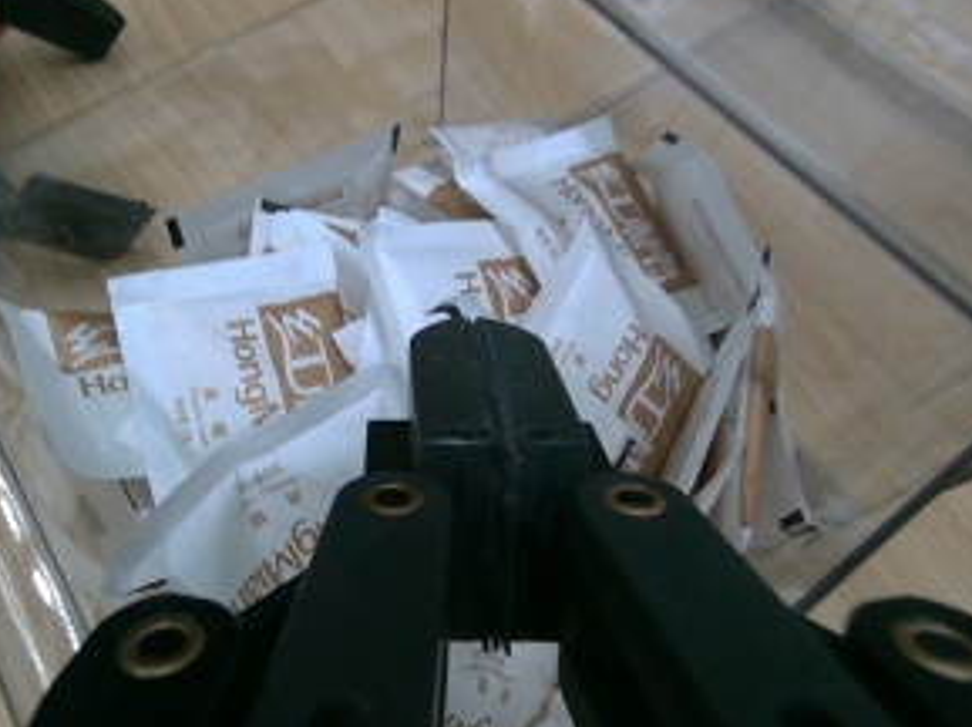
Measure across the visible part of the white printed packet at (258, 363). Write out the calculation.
True size ≈ 4.2 cm
Edges: (133, 390), (334, 348)
Size in pixels = √((334 - 133)² + (390 - 348)²) = 205 px
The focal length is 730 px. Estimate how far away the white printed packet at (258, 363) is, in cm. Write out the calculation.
Depth = focal length · true size / size in pixels = 730 · 4.2 / 205 = 15.0 cm
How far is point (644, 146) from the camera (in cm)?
17.9
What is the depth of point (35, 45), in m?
0.296
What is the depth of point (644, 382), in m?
0.164
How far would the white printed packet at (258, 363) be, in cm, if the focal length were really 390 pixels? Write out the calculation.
Depth = focal length · true size / size in pixels = 390 · 4.2 / 205 = 8.0 cm
